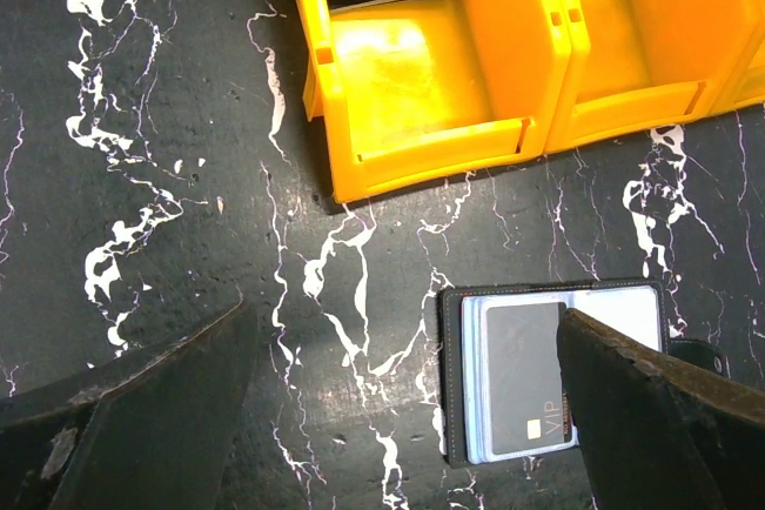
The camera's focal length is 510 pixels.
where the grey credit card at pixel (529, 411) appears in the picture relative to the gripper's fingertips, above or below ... below
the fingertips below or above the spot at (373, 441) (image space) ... above
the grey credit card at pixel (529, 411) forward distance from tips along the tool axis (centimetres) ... 3.8
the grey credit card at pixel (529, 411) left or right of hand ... right
